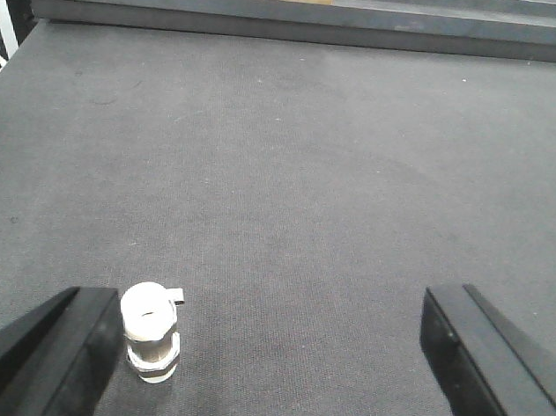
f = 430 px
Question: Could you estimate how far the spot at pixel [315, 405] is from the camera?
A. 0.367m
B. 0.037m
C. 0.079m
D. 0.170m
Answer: A.

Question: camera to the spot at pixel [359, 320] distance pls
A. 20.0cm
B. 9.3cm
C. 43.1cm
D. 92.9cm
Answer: C.

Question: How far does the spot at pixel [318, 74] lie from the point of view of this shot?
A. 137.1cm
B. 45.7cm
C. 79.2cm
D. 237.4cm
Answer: C.

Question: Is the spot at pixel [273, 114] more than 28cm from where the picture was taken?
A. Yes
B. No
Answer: A.

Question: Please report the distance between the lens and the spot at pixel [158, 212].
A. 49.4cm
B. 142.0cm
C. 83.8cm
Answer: A.

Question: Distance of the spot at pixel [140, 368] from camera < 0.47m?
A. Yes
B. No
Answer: A.

